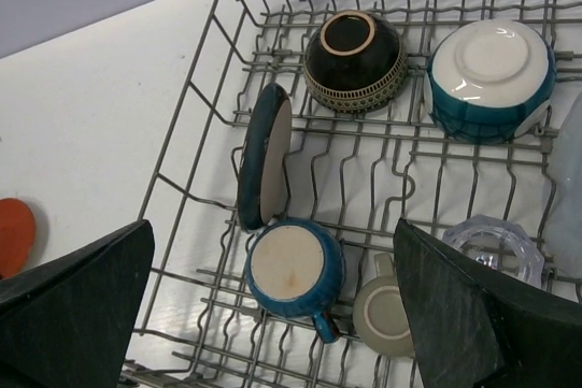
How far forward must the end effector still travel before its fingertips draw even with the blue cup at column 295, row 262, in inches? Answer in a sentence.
For the fingertips to be even with the blue cup at column 295, row 262, the arm must advance 3.5 inches.

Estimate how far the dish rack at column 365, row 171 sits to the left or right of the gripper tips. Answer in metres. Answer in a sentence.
Measured left/right from the fingertips, the dish rack at column 365, row 171 sits 0.085 metres right.

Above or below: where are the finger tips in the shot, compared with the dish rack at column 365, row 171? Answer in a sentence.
The finger tips appear below the dish rack at column 365, row 171 in the shot.

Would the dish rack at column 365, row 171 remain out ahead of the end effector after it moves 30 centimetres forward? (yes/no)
No

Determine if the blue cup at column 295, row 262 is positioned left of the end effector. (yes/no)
No

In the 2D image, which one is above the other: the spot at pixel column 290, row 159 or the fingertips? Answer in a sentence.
The spot at pixel column 290, row 159 appears above the fingertips in the 2D image.

